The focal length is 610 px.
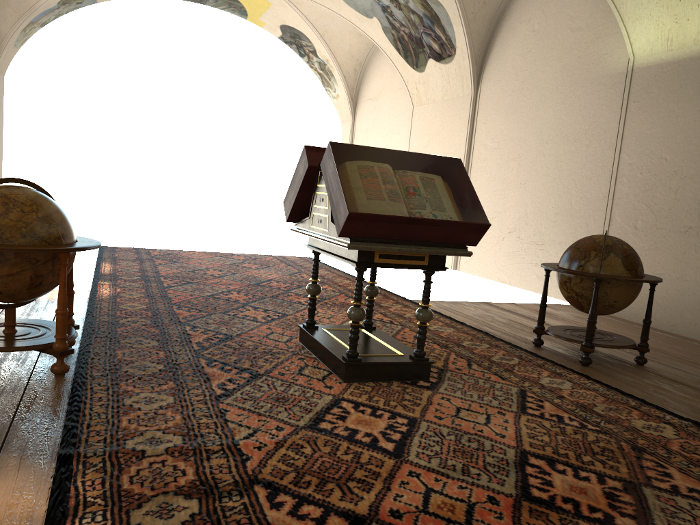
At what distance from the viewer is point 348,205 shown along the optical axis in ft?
14.8

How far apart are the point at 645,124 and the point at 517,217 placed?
348 centimetres

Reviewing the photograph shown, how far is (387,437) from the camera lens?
3928mm

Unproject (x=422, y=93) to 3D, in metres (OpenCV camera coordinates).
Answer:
(1.97, -4.90, 16.39)

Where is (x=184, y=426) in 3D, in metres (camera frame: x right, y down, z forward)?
(-1.03, 0.95, 3.79)

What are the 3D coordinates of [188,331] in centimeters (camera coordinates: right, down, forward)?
(-165, 58, 617)

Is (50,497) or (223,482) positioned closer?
(50,497)

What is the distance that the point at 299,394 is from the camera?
4.59 metres

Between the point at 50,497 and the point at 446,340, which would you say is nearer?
the point at 50,497

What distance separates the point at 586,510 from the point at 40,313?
5649 mm

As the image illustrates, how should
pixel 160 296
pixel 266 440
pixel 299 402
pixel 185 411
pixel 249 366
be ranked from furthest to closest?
pixel 160 296
pixel 249 366
pixel 299 402
pixel 185 411
pixel 266 440

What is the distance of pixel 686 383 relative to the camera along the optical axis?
6130 millimetres

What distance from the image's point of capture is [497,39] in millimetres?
13579

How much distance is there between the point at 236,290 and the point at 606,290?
5.01 meters

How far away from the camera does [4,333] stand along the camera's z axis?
4708 mm

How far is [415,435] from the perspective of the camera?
399 cm

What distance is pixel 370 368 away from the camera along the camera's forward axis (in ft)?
16.6

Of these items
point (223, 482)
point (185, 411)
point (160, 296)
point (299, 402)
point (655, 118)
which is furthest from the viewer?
point (655, 118)

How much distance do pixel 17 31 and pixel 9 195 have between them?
16080mm

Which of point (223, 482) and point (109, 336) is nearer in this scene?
point (223, 482)

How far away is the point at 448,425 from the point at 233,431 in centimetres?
149

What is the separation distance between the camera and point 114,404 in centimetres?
405

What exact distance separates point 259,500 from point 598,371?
4448 mm
